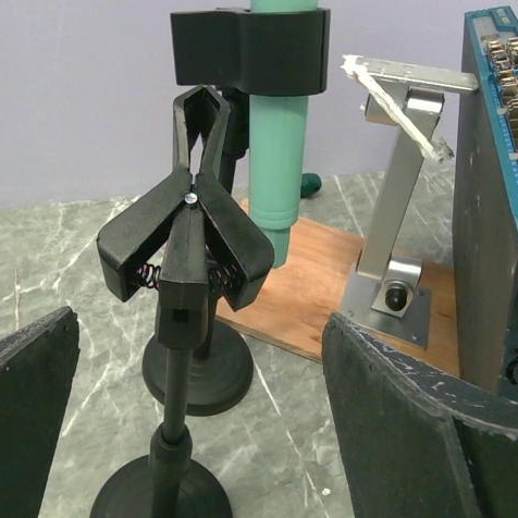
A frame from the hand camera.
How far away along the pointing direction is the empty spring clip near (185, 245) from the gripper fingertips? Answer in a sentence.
The axial distance from the jaws to the empty spring clip near (185, 245) is 1.0cm.
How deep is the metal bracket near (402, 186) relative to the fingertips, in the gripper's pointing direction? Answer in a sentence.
The forward offset of the metal bracket near (402, 186) from the gripper's fingertips along the approach axis is 25.6cm.
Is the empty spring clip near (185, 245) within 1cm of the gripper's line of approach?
no
